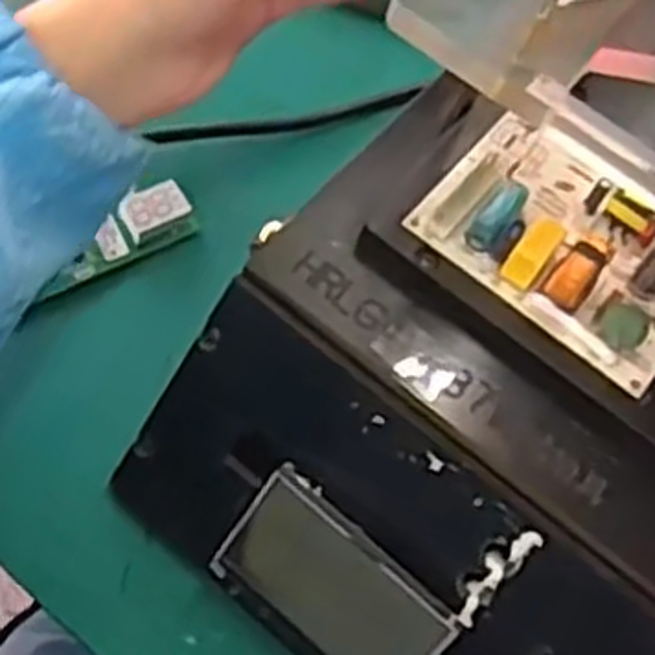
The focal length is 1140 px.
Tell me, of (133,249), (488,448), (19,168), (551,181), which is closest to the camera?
(19,168)

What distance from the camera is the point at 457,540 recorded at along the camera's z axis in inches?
14.16

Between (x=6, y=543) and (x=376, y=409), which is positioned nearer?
(x=376, y=409)

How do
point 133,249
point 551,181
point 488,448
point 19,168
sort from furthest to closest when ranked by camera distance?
point 133,249 → point 551,181 → point 488,448 → point 19,168

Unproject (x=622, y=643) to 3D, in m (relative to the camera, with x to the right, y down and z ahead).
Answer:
(0.085, 0.091, 0.354)

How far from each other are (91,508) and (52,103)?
155 millimetres

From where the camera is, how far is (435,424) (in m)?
0.356

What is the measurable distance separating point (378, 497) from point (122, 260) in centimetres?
15.2

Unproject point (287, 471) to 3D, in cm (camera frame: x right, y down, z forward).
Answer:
(-1.3, 4.5, 36.8)

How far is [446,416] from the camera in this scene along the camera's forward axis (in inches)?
14.00

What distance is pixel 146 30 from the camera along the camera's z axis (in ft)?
1.097

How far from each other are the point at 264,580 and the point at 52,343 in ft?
0.395

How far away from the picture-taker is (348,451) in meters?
0.364

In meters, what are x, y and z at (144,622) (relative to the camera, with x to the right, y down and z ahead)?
(-0.063, 0.100, 0.396)

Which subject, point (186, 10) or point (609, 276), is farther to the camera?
point (609, 276)

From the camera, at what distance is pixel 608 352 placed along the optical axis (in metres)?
0.363

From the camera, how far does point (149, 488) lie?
0.398 meters

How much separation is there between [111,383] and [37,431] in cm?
3.3

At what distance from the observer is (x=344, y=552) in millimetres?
365

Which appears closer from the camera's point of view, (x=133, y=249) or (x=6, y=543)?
(x=6, y=543)

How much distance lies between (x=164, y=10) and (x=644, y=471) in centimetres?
20.0

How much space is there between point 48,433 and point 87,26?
0.153 metres

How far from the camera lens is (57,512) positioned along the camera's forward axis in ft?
1.316
